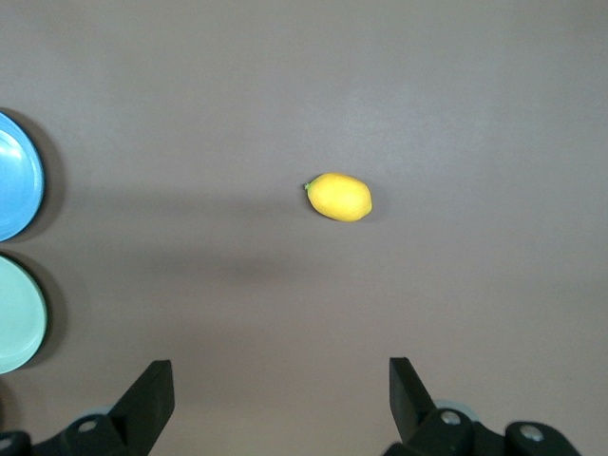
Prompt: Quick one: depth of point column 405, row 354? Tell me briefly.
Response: Looking through the camera, point column 405, row 354 is about 56.3 centimeters away.

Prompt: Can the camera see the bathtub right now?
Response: No.

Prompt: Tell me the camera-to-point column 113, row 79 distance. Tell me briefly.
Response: The range from the camera to point column 113, row 79 is 50.8 centimeters.

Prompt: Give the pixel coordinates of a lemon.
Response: column 340, row 198

